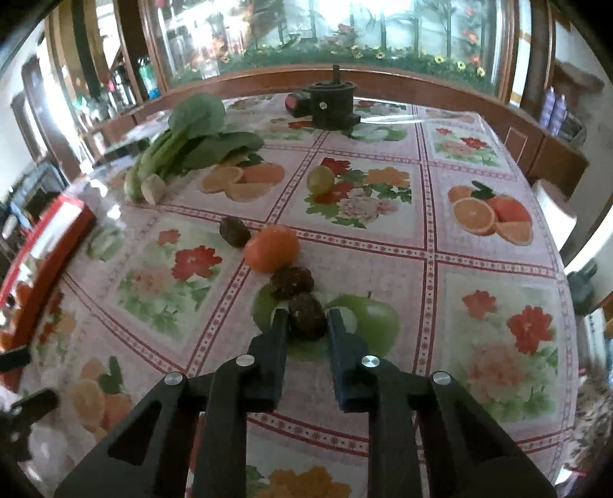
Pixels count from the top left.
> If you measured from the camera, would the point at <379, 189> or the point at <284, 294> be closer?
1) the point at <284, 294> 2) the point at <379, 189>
1
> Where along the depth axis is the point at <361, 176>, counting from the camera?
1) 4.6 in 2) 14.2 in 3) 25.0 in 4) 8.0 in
4
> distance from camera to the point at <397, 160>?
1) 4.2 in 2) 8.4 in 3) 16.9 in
2
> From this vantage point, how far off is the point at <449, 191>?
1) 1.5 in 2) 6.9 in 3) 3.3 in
2
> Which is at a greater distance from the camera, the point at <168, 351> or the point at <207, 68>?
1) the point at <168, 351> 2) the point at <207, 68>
2
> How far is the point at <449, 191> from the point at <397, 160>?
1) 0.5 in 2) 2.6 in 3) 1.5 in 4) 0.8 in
2
